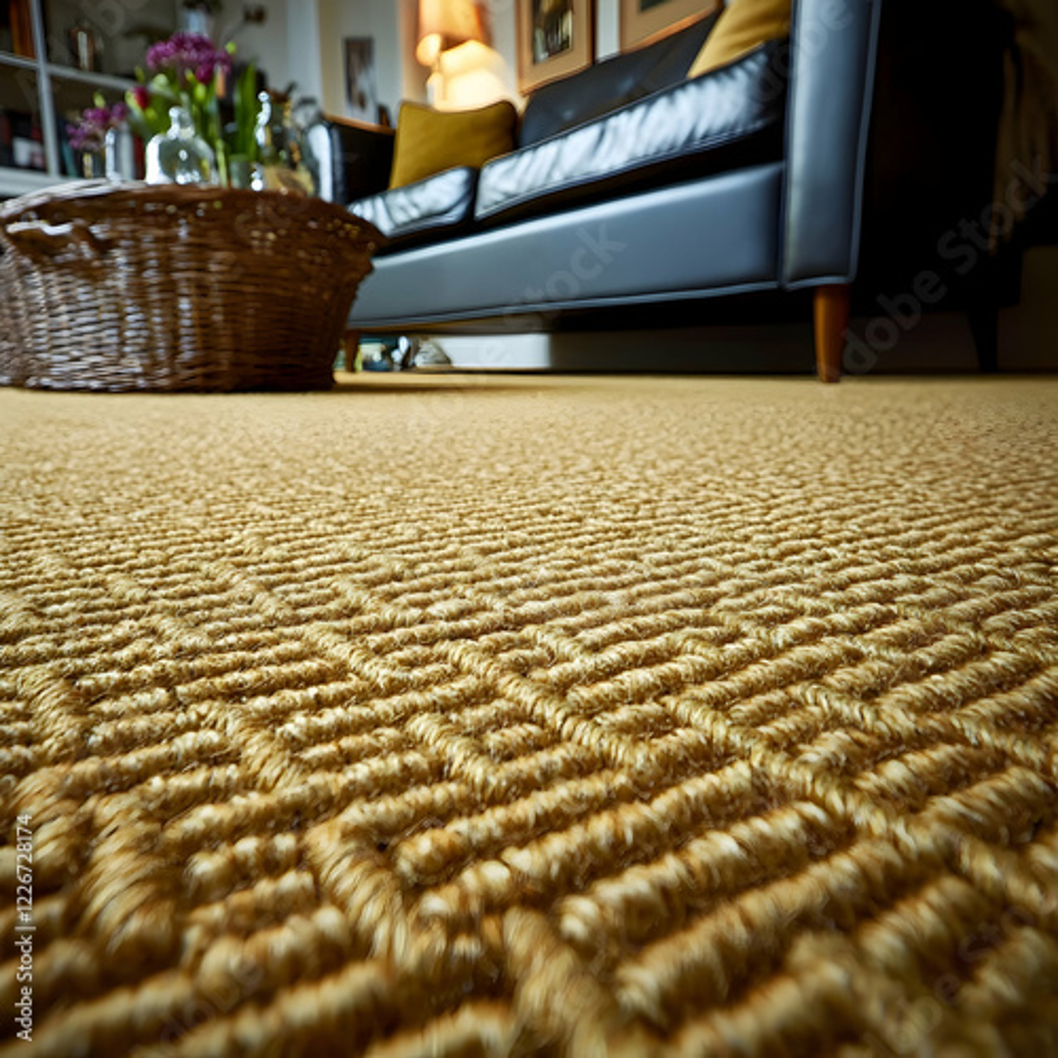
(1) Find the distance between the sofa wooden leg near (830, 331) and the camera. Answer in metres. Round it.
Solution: 1.81 m from the camera.
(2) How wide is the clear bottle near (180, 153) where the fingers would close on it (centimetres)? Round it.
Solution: Something like 11 cm.
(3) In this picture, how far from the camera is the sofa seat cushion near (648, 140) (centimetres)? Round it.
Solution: 193 cm, roughly.
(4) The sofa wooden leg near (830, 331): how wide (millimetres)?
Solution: That'd be about 48 mm.
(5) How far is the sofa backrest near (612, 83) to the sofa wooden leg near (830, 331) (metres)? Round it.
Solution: About 1.26 m apart.
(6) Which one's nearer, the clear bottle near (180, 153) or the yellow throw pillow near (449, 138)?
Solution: Should be the clear bottle.
